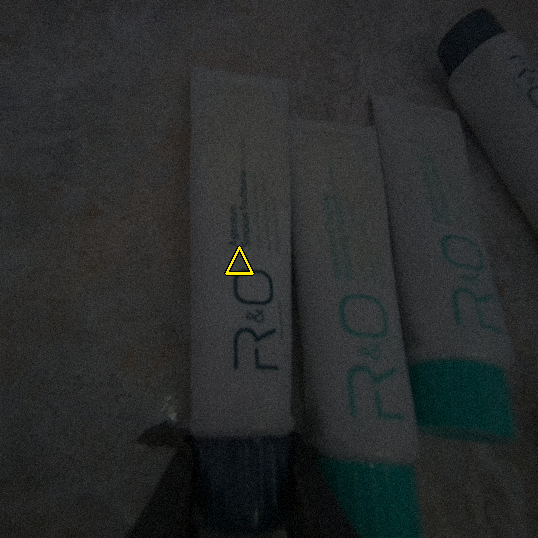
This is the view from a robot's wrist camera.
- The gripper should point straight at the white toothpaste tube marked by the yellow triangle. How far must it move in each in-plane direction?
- left by 0.2 centimetres and up by 4.6 centimetres
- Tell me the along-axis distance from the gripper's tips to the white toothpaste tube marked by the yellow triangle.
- 2.7 centimetres
